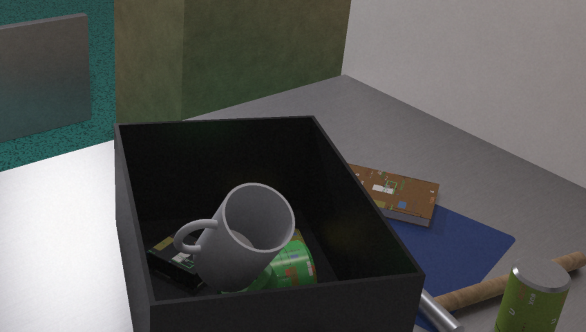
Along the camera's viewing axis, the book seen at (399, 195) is 127.0 centimetres out.
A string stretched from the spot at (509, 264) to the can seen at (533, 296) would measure 22.3 centimetres.
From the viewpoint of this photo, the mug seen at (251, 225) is 88.7 centimetres away.
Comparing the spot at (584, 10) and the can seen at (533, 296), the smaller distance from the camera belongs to the can seen at (533, 296).
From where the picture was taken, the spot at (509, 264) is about 115.6 centimetres away.
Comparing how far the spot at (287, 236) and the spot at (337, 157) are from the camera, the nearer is the spot at (287, 236).
